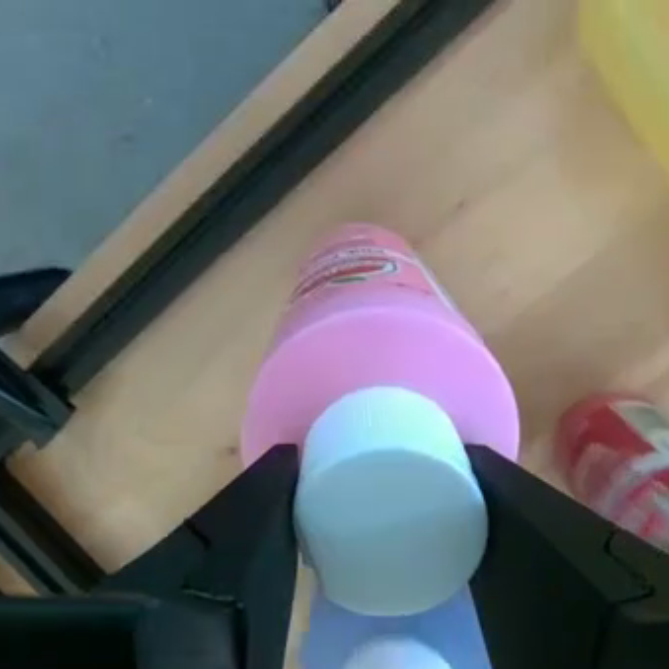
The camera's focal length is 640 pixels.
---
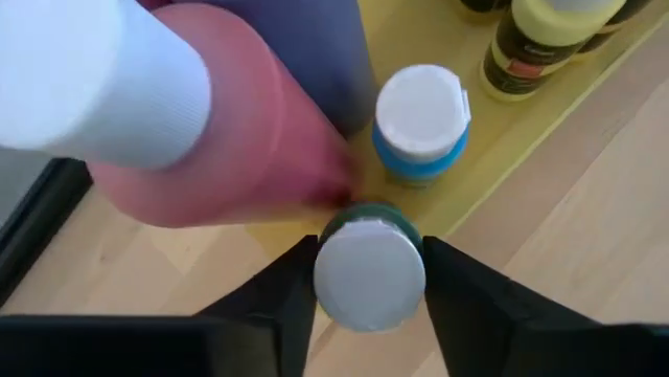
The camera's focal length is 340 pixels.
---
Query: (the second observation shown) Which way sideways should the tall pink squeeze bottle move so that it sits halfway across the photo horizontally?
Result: Right.
